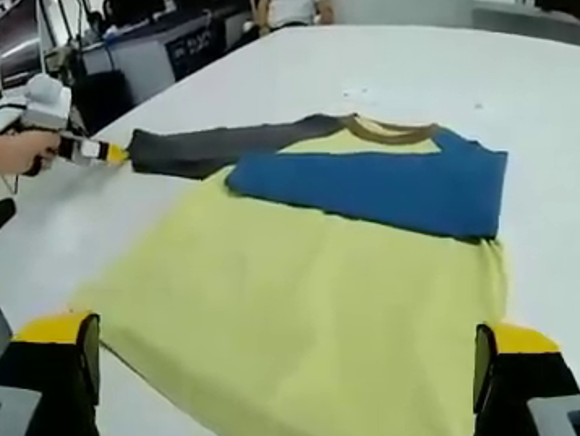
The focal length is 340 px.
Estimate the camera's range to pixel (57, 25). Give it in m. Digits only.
4.367

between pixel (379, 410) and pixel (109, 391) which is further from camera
pixel (109, 391)

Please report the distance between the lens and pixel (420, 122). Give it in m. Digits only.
0.447

